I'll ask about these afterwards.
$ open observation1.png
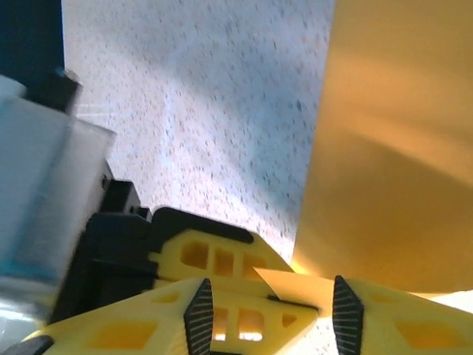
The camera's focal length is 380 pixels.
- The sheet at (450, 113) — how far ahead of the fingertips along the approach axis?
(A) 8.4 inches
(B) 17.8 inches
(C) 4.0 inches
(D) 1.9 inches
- D
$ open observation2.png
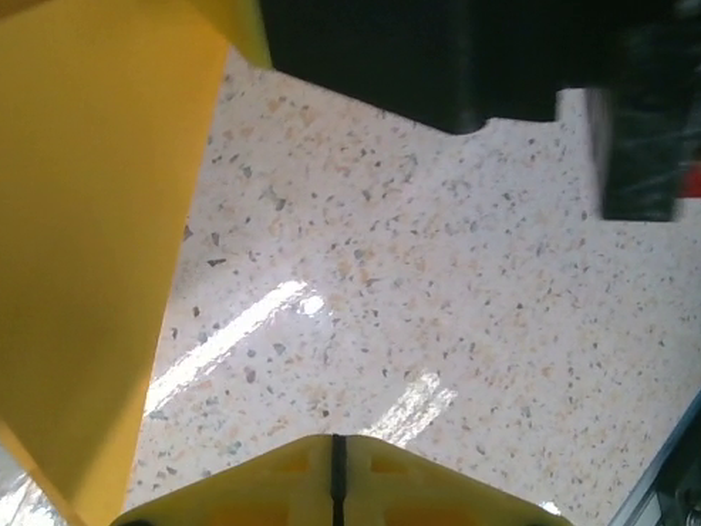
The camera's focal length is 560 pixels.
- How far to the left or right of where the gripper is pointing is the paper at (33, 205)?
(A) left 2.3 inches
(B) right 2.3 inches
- A
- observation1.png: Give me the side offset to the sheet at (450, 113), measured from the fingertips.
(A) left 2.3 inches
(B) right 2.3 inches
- B
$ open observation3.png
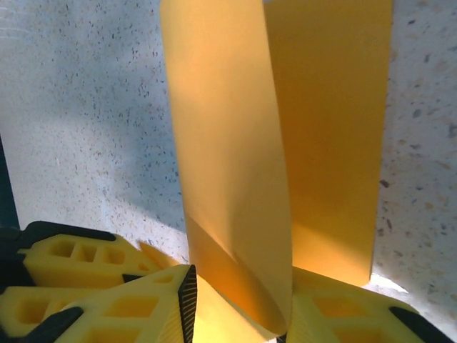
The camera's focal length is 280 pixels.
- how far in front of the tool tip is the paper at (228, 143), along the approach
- 0.8 inches
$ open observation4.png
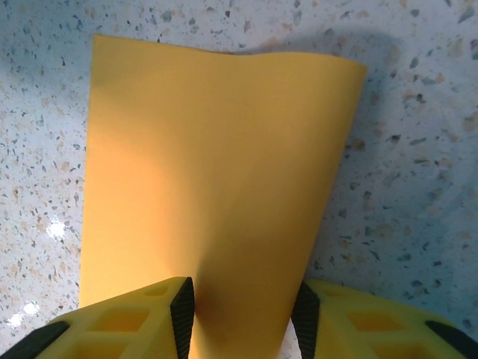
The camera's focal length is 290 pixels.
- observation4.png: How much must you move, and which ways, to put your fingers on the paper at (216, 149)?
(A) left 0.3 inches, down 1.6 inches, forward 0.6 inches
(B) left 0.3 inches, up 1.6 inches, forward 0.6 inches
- B
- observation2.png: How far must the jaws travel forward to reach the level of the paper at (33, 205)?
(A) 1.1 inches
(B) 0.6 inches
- A
